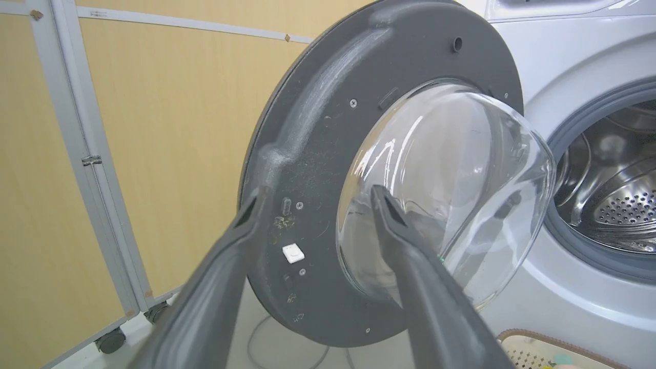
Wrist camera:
**please estimate depth for the spot at x=249, y=126
Answer in a sentence.**
It's 783 millimetres away.

**Verify: the spot at x=564, y=289 has smaller depth from the camera than the spot at x=164, y=93. Reply YES or NO.**
YES

**From where the camera stands, is the spot at x=334, y=35 or the spot at x=76, y=212 closer? Answer in a sentence.**
The spot at x=334, y=35 is closer to the camera.

**At what distance from the camera does the spot at x=592, y=170 appear? Answer in a sentence.**
It's 658 millimetres away.

**Q: distance between the spot at x=334, y=35 and the spot at x=501, y=118? Tell me briefly.**
About 187 millimetres apart.

**What's the camera's distance to the spot at x=501, y=118? Tell me briefly.**
Around 252 millimetres.

